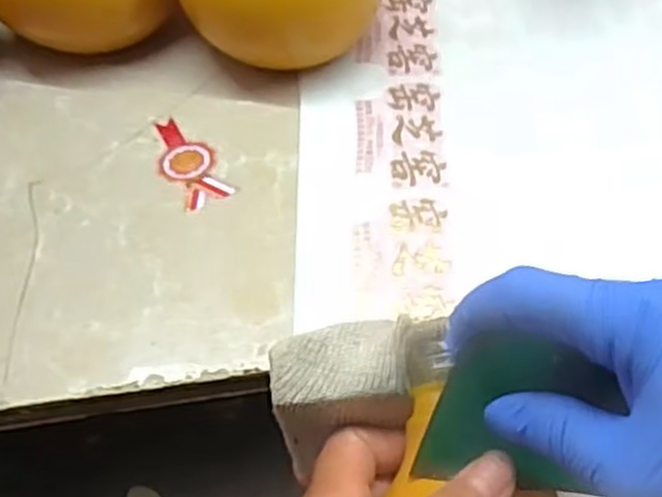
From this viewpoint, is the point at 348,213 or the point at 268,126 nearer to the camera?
the point at 348,213

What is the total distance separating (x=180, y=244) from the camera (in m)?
0.38

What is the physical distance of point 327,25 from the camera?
41.9cm

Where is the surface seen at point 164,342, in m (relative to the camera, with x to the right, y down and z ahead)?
(-0.065, 0.039, 0.343)

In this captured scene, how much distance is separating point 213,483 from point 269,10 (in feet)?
0.81

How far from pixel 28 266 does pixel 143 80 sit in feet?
0.41

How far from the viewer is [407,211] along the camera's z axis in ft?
1.20

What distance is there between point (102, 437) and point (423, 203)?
0.23m

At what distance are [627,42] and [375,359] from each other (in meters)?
0.25

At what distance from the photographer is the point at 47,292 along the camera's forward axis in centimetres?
36.7

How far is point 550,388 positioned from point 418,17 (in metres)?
0.27

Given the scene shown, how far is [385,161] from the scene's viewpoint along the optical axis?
38.9 centimetres

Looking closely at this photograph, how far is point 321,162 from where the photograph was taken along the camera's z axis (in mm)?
394

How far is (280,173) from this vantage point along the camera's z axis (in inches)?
15.47

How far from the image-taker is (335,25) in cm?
42.0

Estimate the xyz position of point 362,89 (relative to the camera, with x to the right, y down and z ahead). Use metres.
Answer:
(0.018, -0.083, 0.422)

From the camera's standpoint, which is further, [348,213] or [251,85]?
[251,85]

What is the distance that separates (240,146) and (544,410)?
0.732ft

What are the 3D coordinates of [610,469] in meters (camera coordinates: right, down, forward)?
(0.078, 0.062, 0.211)

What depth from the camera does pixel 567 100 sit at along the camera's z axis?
1.319 ft
